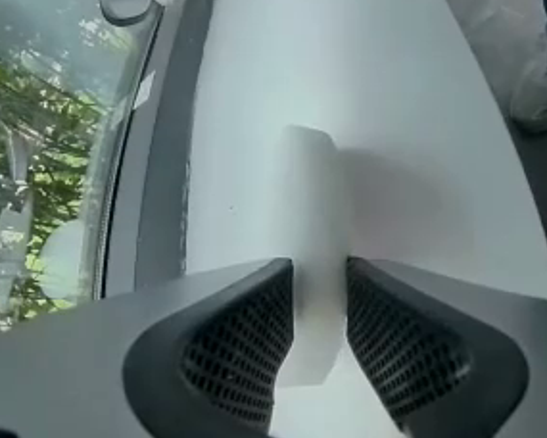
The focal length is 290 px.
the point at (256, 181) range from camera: 24.5 cm
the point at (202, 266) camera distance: 27.7 cm
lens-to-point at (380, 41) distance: 17.7 cm
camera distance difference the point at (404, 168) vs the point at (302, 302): 3.8 cm
